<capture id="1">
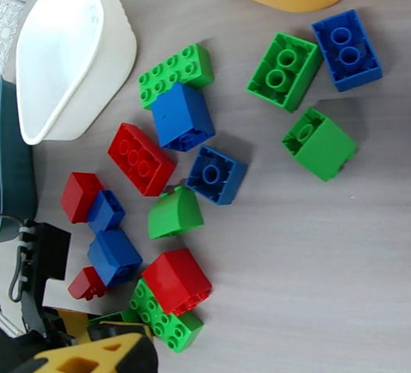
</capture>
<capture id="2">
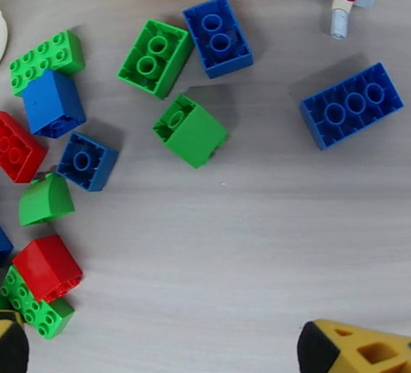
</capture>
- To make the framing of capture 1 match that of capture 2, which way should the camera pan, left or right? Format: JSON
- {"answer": "right"}
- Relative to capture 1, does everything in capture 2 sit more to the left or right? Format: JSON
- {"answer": "left"}
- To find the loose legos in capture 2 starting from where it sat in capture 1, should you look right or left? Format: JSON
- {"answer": "left"}
